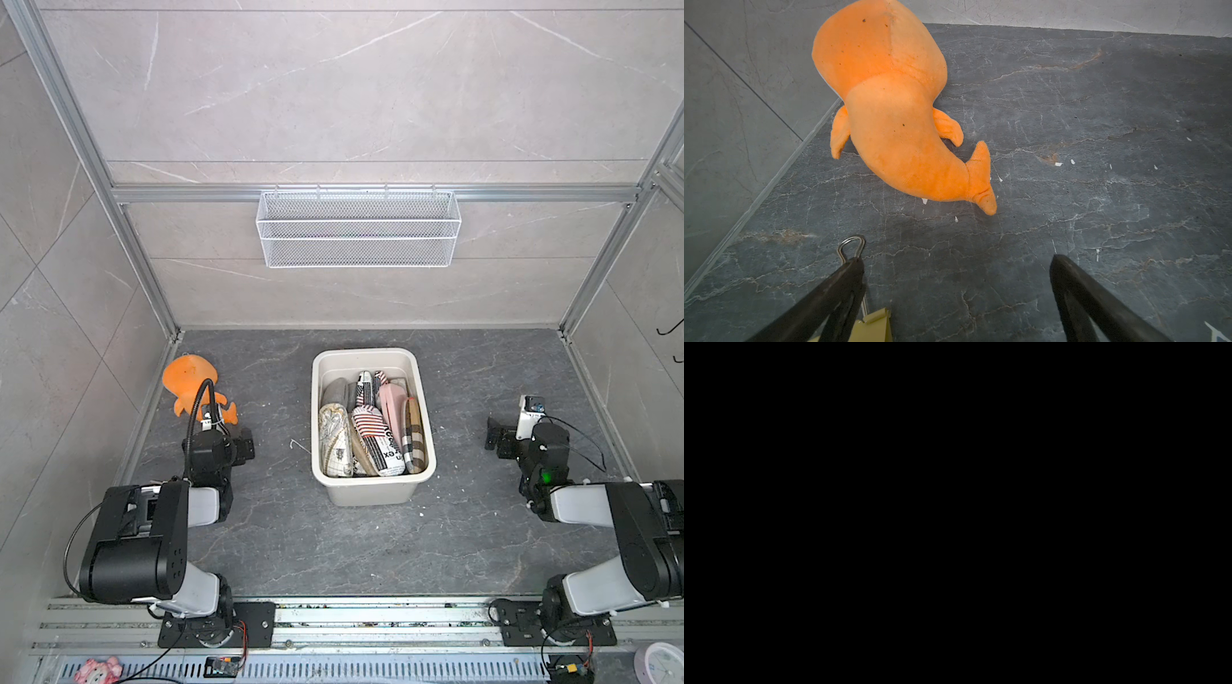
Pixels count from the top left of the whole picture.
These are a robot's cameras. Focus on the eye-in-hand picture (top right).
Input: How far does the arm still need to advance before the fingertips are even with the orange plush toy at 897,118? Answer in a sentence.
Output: In the pointing direction, the distance still to close between the jaws and the orange plush toy at 897,118 is 83 millimeters.
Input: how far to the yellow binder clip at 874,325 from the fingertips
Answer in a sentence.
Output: The distance separating the yellow binder clip at 874,325 from the fingertips is 70 millimeters.
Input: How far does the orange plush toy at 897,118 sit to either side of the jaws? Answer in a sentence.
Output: With respect to the gripper tips, the lateral displacement of the orange plush toy at 897,118 is 46 millimeters to the left.
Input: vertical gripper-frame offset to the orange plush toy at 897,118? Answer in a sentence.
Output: In the gripper's frame, the orange plush toy at 897,118 sits relative to its pointing line, up or down, at 51 millimeters up.
